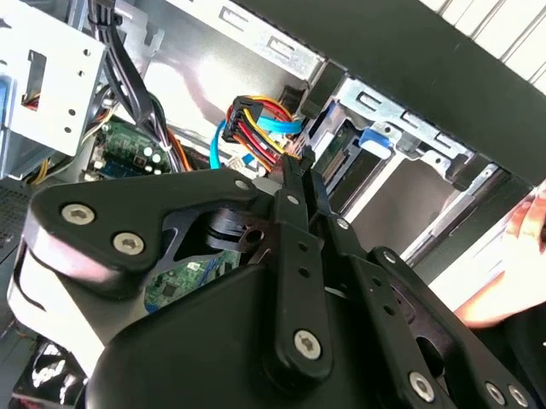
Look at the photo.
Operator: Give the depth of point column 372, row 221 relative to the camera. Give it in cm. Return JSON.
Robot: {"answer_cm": 29.4}
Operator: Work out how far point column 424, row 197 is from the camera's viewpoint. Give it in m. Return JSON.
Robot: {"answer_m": 0.237}
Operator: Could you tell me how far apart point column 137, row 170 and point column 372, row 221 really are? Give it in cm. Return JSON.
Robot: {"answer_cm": 23.0}
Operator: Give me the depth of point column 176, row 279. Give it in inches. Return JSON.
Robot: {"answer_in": 16.7}
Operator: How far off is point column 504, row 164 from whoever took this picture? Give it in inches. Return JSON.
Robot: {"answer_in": 6.7}
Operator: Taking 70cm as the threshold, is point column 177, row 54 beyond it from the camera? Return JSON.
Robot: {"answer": false}
